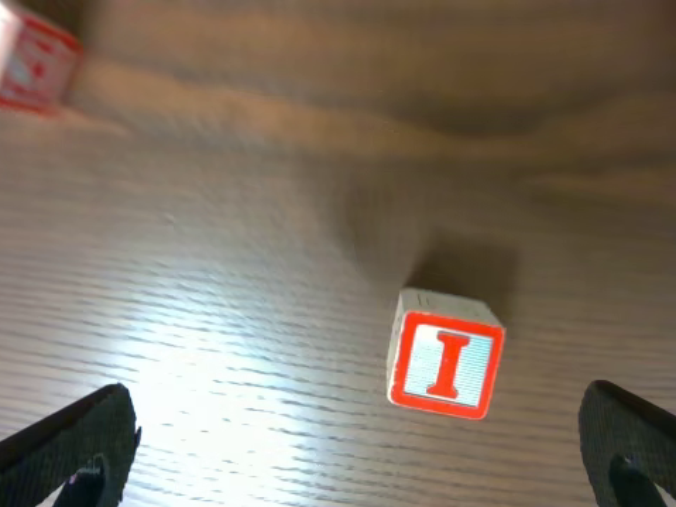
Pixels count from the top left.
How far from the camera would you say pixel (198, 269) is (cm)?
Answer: Around 16.4 cm.
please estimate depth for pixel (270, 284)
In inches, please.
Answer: Around 6.4 in.
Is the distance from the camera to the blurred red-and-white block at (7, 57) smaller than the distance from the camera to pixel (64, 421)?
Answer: No.
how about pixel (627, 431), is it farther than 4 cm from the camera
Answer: Yes.
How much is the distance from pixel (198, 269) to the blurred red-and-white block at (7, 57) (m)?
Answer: Around 0.085 m.
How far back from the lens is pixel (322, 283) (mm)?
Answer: Around 160 mm.
